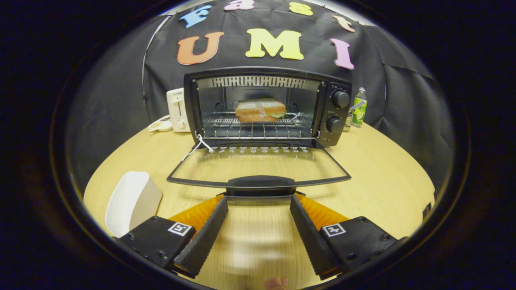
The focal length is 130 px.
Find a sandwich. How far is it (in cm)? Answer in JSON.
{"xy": [260, 109], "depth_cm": 25.0}
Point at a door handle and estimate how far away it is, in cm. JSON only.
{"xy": [261, 185], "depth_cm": 14.7}
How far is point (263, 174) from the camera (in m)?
0.235
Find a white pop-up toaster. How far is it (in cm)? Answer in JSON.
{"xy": [177, 109], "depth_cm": 31.3}
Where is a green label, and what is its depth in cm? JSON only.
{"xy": [360, 110], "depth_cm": 42.8}
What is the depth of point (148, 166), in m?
0.236
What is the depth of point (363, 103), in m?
0.322
